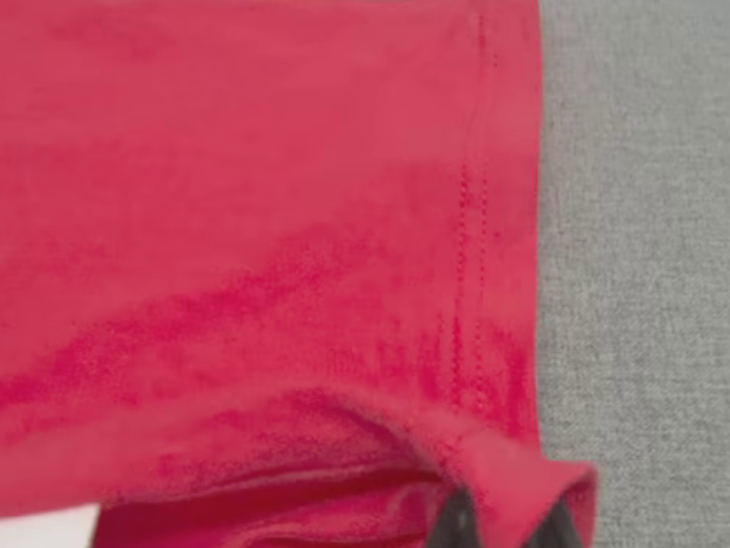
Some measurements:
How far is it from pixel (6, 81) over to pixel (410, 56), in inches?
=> 4.0
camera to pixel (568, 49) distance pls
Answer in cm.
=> 25.3
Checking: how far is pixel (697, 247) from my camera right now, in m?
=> 0.197
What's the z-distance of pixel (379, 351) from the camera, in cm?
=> 17.4
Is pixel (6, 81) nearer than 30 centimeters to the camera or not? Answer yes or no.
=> Yes.
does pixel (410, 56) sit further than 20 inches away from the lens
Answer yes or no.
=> No.
